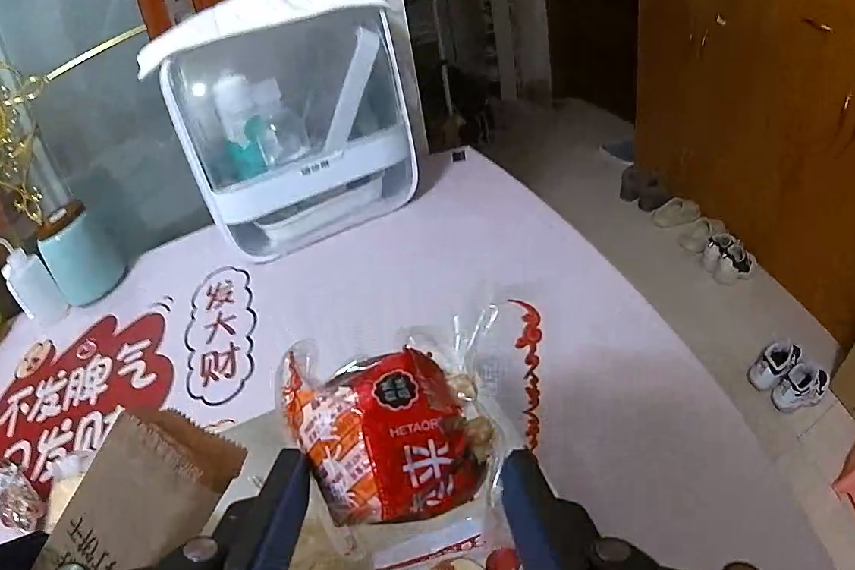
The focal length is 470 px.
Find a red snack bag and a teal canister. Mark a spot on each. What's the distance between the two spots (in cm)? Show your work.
Red snack bag: at (388, 440), depth ≈ 11.5 cm
Teal canister: at (81, 256), depth ≈ 53.0 cm
Difference in the image plane ≈ 47.2 cm
Depth difference = 53.0 − 11.5 = 41.5 cm
Total distance = √(difference in the image plane² + depth difference²) = √(47.2² + 41.5²) = 62.8 cm
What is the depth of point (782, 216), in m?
1.198
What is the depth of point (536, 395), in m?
0.356
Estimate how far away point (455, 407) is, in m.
0.130
